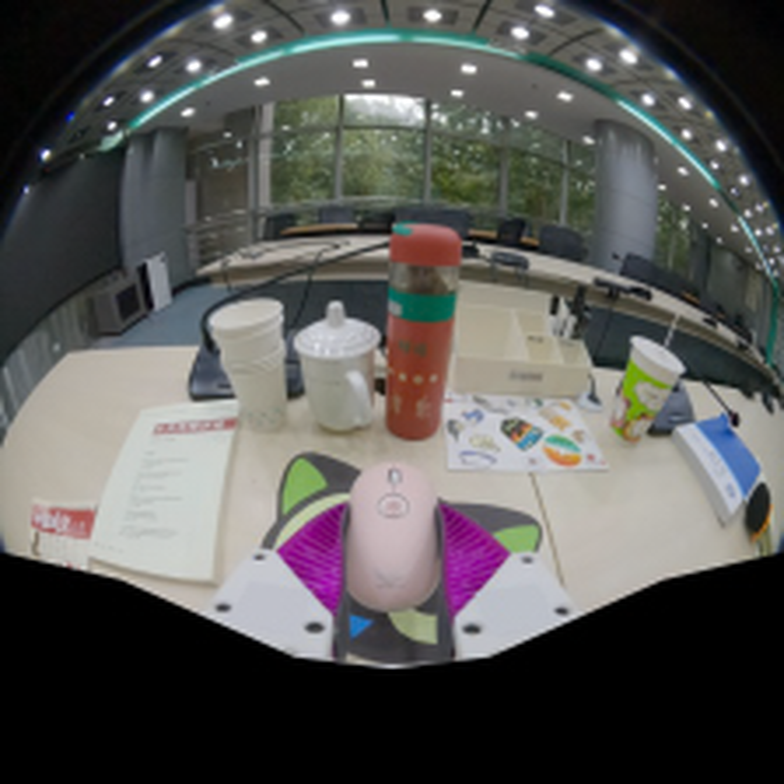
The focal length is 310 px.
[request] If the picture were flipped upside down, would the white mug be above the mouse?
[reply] no
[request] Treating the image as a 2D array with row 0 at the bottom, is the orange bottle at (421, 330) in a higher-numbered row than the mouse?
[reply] yes
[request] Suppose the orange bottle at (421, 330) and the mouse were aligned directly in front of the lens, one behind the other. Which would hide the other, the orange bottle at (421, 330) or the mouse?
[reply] the mouse
